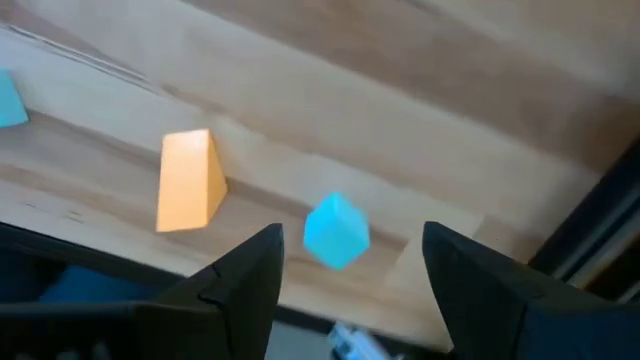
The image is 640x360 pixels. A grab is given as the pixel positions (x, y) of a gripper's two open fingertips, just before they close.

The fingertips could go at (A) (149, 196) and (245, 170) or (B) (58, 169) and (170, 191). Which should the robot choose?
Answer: A

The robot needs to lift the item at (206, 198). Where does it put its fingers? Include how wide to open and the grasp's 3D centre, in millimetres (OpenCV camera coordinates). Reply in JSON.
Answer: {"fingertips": [[153, 177], [233, 165]], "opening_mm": 50, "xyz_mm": [-79, -6, 191]}

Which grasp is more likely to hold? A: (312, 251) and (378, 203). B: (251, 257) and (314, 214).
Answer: A

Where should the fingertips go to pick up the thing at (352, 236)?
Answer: [[306, 256], [381, 191]]

